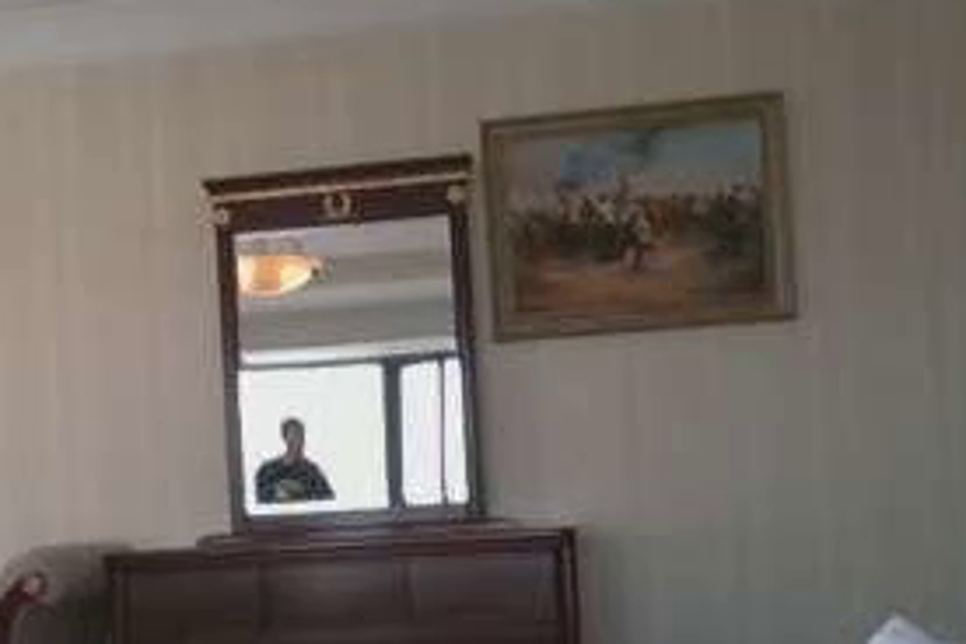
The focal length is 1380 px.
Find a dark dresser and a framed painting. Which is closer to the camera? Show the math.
Dark dresser: pixel (411, 635), depth ≈ 329.4 cm
Framed painting: pixel (628, 215), depth ≈ 367.2 cm
Comparison: 329.4 < 367.2
Answer: dark dresser
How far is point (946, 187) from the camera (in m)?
3.559
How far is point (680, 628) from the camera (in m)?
3.663
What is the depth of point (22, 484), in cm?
393.9
